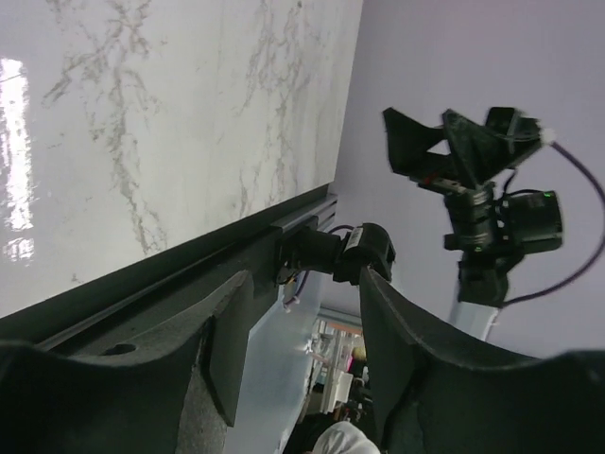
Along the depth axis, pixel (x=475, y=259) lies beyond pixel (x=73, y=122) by 29.1 cm.
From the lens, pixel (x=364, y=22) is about 77.0 cm away.
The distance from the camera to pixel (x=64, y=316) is 19.4 cm.
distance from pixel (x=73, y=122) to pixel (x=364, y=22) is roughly 74.7 cm
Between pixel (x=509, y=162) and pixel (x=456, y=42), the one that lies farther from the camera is pixel (x=456, y=42).
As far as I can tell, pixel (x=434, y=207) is 81.5 cm from the camera.
